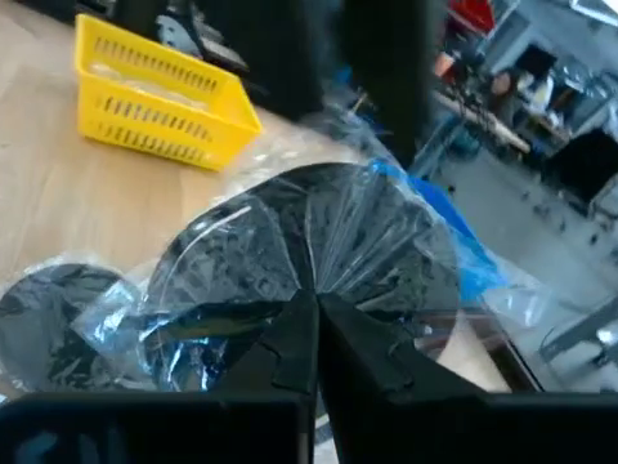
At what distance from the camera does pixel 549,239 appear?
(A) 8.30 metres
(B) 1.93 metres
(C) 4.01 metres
C
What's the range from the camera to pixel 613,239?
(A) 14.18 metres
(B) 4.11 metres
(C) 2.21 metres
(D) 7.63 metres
B
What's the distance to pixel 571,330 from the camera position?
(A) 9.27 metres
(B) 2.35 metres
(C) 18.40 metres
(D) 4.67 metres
B
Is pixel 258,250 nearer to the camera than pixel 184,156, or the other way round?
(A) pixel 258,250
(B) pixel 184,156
A
